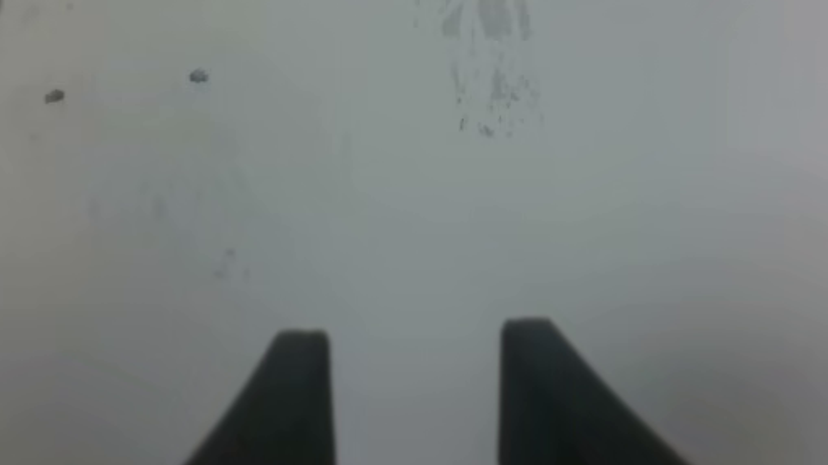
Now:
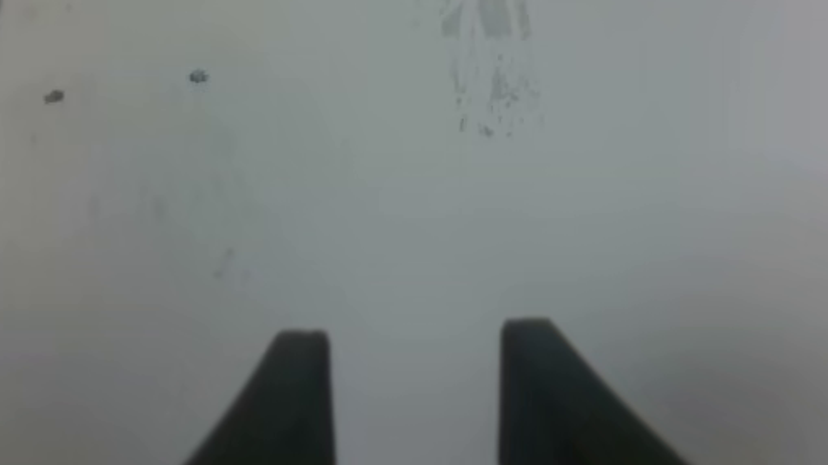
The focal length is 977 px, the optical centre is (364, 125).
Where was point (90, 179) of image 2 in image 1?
[90, 179]
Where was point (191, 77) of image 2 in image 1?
[191, 77]
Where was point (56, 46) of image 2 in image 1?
[56, 46]
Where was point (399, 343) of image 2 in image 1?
[398, 344]
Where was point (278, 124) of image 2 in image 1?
[278, 124]
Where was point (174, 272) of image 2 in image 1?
[174, 272]
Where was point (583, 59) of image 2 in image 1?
[583, 59]
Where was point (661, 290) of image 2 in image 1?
[660, 291]
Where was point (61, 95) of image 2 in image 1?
[61, 94]
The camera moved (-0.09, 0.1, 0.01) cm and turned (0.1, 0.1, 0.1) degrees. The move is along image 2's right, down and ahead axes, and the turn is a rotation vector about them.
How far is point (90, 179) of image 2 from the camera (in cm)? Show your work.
In image 1: (90, 179)
Lens distortion: small
With the camera's turn undone = (90, 179) rotated by (-0.1, -0.1, -0.1) degrees = (88, 181)
Disparity in x = 88 − 90 = -2 px, too small to triangulate
Depth ≈ 45.5 cm
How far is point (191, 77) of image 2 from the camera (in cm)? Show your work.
In image 1: (191, 77)
Lens distortion: small
With the camera's turn undone = (191, 77) rotated by (-0.1, -0.1, -0.1) degrees = (189, 79)
Disparity in x = 189 − 191 = -2 px, too small to triangulate
Depth ≈ 48.8 cm
